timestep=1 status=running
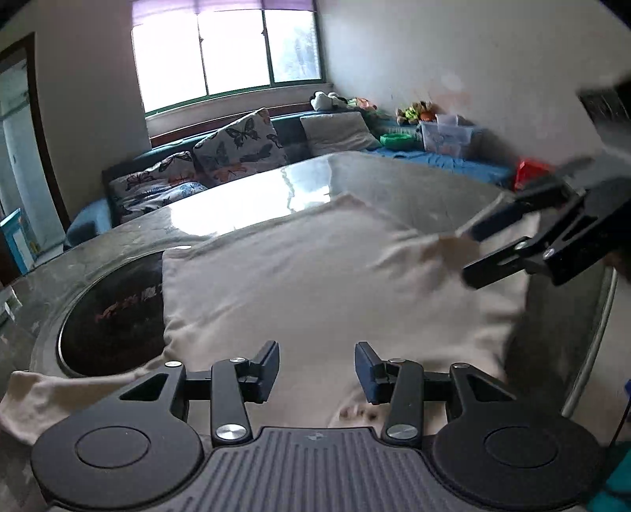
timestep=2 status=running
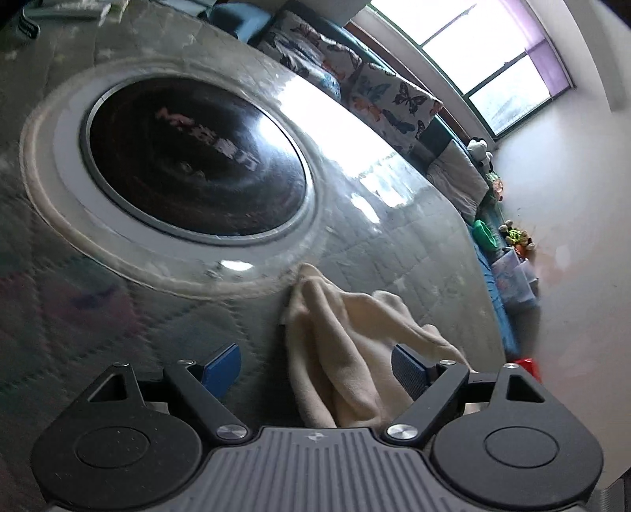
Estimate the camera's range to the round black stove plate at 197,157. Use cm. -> Approx. 20.8 centimeters
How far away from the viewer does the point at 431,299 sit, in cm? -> Approx. 34.6 centimeters
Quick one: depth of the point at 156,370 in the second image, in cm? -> Approx. 12.3 centimeters
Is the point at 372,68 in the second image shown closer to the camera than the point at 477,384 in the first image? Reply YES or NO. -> NO
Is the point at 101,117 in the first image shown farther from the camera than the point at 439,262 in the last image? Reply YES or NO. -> YES
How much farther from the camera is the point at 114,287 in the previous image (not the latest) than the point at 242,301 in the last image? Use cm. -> 13.3 centimeters
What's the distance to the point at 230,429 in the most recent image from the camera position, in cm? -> Approx. 6.2 centimeters
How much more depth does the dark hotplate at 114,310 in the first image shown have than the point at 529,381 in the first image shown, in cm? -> Approx. 12.4 centimeters
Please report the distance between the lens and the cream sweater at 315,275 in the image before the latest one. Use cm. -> Approx. 26.8 centimeters
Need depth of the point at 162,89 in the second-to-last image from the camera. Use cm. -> Approx. 200.9 centimeters
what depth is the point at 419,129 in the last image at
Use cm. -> Approx. 173.9 centimeters
